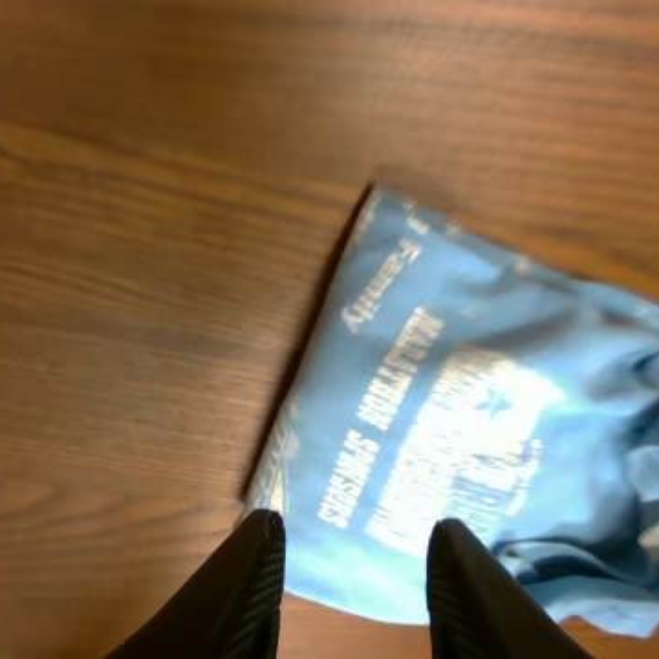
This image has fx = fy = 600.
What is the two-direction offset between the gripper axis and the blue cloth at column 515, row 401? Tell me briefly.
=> It's 0.059 meters to the right and 0.050 meters down.
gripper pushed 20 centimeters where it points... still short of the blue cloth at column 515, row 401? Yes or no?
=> no
